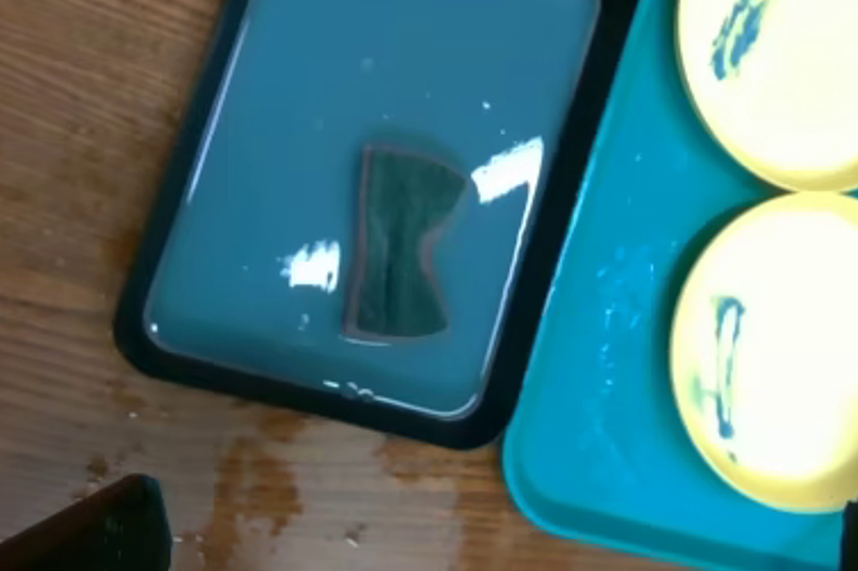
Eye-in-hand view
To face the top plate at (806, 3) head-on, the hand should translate 7.1 inches to the right and 0.5 inches up.
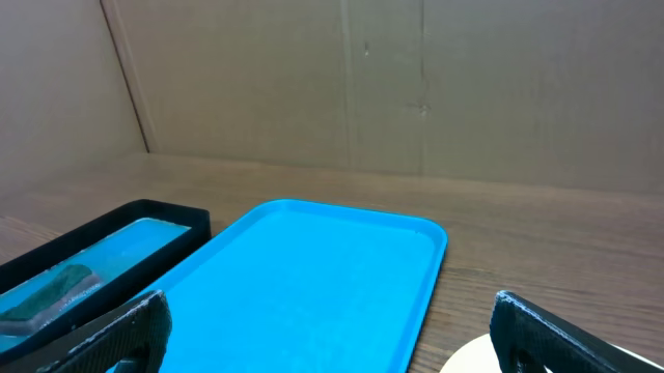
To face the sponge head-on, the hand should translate 12.6 inches to the left and 7.9 inches down.
